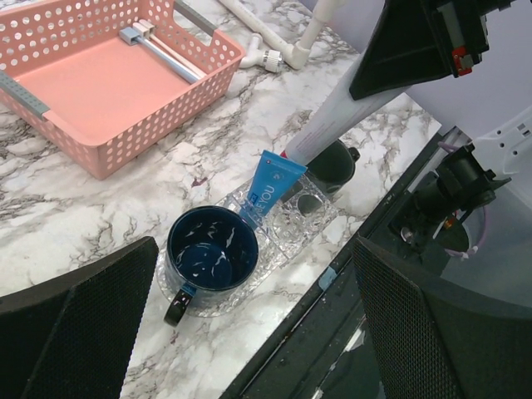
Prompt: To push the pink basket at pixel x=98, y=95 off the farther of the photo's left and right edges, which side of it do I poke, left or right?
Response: left

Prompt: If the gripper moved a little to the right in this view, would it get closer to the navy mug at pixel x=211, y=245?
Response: no

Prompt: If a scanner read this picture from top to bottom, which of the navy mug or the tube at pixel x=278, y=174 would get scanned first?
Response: the tube

